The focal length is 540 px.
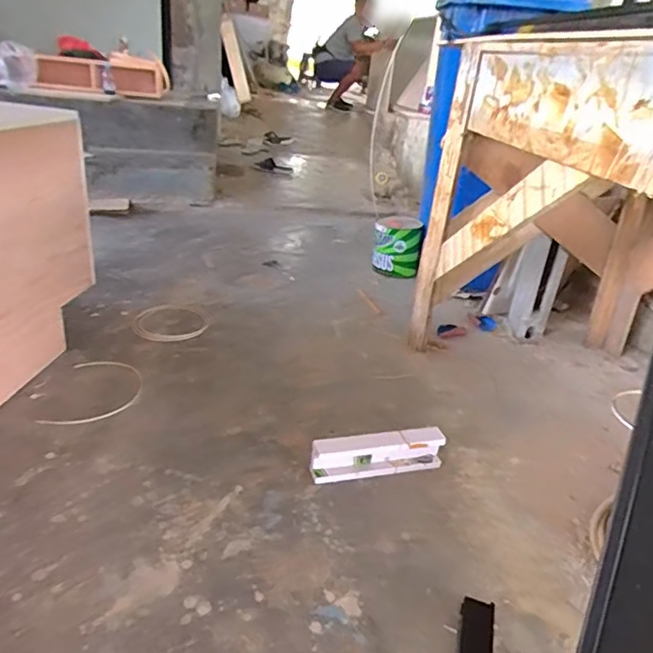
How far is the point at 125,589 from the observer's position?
31.85 inches

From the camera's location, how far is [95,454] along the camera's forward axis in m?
1.063

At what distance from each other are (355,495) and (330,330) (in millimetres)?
677

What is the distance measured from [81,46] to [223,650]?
2499mm

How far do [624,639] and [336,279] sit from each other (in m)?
1.661

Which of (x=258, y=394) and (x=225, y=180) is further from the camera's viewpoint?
(x=225, y=180)

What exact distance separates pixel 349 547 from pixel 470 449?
39.6cm

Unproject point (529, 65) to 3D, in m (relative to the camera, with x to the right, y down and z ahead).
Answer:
(0.371, -0.477, 0.983)

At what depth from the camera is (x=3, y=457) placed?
1.033 metres

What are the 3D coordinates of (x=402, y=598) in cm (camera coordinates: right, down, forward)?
(11.9, 42.8, 84.5)

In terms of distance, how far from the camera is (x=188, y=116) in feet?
7.820

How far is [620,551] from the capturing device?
30.9 centimetres

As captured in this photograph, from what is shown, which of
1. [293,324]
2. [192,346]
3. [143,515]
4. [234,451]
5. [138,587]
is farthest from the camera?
[293,324]

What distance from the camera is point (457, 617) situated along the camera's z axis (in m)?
0.817

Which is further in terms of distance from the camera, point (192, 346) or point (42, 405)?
point (192, 346)

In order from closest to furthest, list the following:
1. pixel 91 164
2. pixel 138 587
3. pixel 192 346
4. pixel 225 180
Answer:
pixel 138 587 → pixel 192 346 → pixel 91 164 → pixel 225 180

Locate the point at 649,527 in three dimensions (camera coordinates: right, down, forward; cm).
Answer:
(18.7, 11.6, 31.1)

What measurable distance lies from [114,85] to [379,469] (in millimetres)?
2211

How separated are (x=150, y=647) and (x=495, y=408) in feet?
3.085

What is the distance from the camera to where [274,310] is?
1.690 m

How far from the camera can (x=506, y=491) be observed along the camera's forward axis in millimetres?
1073

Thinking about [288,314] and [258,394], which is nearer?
[258,394]

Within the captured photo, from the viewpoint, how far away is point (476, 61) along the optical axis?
1180 mm
